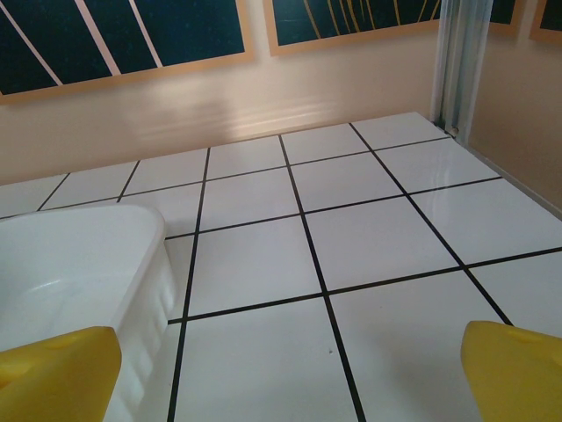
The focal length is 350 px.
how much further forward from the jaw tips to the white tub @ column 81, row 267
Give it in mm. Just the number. 163
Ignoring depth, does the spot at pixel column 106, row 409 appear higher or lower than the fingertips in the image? lower
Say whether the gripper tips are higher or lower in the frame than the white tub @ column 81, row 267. lower
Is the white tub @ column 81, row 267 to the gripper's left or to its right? left
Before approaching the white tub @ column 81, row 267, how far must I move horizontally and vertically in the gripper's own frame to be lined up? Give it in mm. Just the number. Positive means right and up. [-165, -91]
